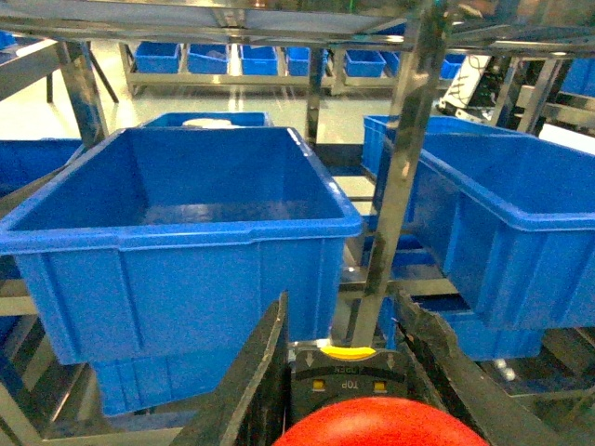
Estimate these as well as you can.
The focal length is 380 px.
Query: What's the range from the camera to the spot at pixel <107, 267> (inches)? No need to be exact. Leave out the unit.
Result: 14
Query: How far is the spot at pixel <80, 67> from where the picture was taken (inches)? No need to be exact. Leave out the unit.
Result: 40
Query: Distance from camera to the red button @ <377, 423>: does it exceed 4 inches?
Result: no
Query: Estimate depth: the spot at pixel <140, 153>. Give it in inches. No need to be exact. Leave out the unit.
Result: 31
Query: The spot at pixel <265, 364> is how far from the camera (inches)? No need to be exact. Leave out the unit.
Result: 3
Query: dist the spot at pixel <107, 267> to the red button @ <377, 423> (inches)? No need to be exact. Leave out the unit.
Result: 14
